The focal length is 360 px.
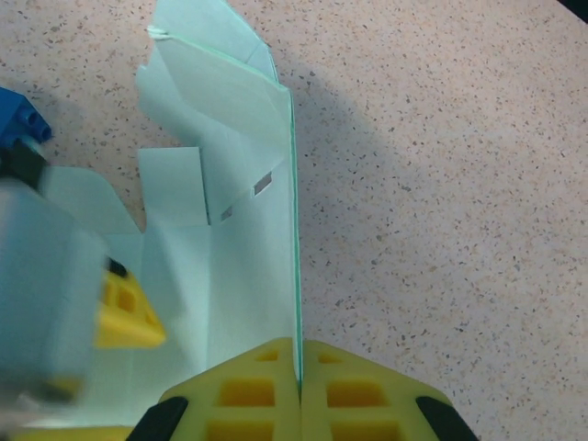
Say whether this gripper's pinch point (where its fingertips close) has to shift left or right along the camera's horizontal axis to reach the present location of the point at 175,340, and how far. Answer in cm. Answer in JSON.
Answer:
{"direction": "left", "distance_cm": 6.7}

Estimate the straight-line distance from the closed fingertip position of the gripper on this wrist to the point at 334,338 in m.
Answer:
0.13

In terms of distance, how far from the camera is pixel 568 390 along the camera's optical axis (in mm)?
246

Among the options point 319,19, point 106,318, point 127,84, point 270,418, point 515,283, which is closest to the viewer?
point 270,418

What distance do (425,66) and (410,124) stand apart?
60 mm

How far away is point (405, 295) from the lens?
0.24 meters

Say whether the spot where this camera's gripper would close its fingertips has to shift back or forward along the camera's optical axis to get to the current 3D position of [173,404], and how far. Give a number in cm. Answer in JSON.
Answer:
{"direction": "back", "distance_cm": 3.2}

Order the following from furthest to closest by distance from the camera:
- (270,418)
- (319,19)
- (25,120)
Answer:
(319,19) > (25,120) > (270,418)

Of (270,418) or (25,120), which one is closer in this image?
(270,418)

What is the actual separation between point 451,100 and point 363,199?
123mm

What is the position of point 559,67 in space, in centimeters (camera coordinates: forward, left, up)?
(33.0, -24.5, 14.5)

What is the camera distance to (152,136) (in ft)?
0.74

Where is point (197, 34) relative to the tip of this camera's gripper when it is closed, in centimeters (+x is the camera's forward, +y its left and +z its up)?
(4.1, 3.8, 10.6)

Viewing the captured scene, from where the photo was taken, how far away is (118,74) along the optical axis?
23.1 centimetres

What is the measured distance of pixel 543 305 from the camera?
0.26 meters

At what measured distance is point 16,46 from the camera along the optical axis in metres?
0.22

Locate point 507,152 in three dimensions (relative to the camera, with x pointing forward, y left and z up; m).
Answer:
(0.289, -0.172, 0.058)

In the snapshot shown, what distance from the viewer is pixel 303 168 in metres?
0.24

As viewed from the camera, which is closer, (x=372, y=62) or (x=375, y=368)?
(x=375, y=368)

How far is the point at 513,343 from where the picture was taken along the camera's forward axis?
0.806 feet

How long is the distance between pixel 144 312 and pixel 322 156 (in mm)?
149

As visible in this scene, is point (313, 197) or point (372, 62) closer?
point (313, 197)

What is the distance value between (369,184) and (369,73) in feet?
0.30

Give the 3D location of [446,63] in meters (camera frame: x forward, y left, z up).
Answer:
(0.299, -0.126, 0.134)

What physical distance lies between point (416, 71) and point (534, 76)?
121 mm

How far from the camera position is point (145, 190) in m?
0.21

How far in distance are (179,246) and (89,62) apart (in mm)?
135
